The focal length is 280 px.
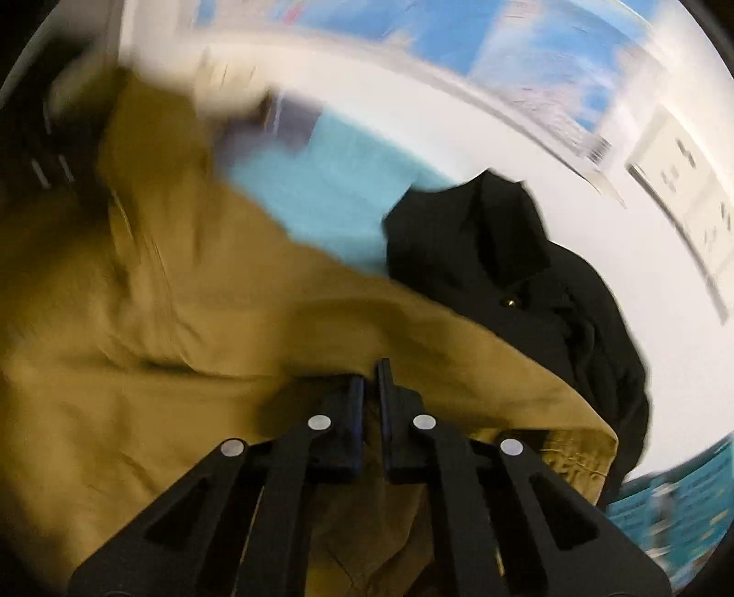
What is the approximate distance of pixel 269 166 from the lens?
0.990 ft

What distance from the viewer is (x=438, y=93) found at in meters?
0.238

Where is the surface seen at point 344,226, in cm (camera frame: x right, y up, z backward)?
(-2.4, 8.0, -26.8)

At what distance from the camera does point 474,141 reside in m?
0.254

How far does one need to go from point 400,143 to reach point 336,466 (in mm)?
346

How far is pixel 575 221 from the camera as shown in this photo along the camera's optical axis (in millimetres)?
235

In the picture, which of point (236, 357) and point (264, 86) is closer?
point (236, 357)

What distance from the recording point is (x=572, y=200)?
22.5 centimetres

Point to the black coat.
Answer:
[527,276]

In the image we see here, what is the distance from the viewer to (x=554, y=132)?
19.4 centimetres

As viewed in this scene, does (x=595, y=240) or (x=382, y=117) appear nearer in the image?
(x=595, y=240)

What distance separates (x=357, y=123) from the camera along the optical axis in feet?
1.014

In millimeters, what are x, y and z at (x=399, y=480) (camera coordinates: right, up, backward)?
(8, -47, -66)

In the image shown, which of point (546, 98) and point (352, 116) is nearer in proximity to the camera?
point (546, 98)

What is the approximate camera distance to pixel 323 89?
0.990 ft

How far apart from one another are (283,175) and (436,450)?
0.324 meters

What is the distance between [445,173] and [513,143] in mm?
92

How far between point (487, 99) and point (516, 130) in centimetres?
4.4
